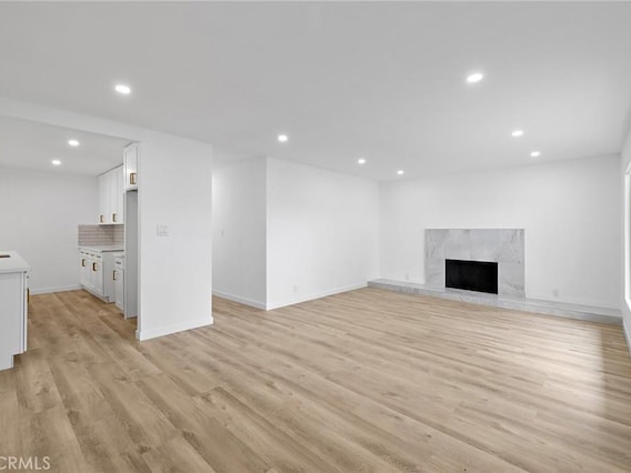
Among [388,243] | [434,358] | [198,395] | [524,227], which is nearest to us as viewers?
[198,395]

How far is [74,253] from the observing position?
6.48 m

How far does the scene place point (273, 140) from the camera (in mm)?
4225

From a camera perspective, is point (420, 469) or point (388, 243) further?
point (388, 243)

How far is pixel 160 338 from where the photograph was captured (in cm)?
373

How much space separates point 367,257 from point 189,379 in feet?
17.3

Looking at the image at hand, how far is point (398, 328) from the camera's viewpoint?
13.9 feet

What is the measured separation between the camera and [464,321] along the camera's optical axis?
15.1ft

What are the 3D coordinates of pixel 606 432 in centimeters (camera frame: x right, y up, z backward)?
(187, -126, -207)

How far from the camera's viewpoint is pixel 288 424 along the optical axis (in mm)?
2090

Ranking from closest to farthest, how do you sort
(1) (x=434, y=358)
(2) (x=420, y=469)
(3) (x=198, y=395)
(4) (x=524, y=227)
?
(2) (x=420, y=469), (3) (x=198, y=395), (1) (x=434, y=358), (4) (x=524, y=227)

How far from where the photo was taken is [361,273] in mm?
7197

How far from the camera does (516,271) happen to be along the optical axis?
230 inches

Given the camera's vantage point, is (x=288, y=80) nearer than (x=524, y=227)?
Yes

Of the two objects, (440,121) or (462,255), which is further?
(462,255)

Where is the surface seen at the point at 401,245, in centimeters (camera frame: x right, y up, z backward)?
(201, -22, -738)

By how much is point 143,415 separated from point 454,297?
541 centimetres

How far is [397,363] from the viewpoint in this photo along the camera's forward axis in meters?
3.10

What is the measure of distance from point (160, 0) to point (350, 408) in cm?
280

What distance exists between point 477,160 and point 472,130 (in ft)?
5.91

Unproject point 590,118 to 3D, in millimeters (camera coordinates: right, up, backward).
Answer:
(2918, 1258, -3404)

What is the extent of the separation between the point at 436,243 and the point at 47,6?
22.1 feet

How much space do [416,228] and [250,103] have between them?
5.20 metres
